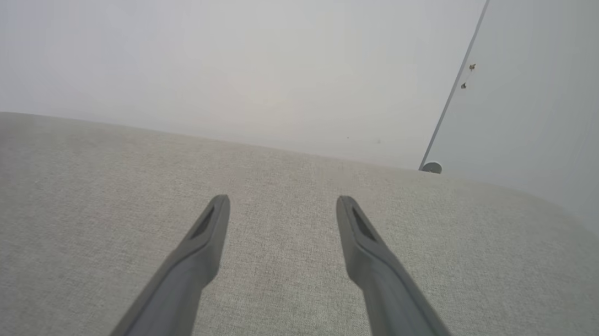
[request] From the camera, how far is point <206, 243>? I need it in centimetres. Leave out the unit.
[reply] 7.8
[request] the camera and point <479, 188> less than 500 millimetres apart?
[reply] Yes.
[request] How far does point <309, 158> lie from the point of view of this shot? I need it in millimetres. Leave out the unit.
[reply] 392
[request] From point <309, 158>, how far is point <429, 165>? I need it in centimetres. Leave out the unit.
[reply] 39.5
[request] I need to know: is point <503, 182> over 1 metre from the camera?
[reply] No.
